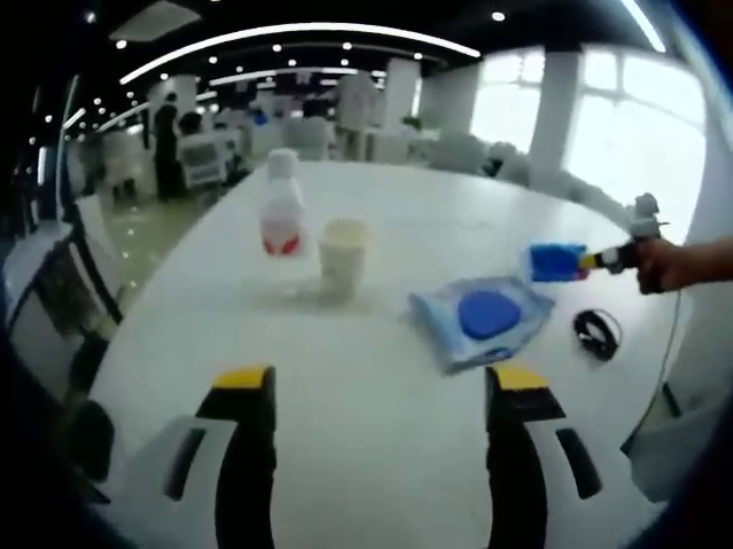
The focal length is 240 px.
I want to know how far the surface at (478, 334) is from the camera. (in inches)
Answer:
10.3 in from the camera.
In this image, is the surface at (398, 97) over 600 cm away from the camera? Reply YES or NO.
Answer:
NO
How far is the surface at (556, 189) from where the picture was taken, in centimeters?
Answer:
Roughly 123.8 cm from the viewpoint.
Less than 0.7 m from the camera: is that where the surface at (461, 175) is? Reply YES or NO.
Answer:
NO
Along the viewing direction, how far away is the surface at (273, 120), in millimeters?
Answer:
About 2920 mm from the camera.
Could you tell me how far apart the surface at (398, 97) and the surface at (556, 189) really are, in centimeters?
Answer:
About 455.3 cm.
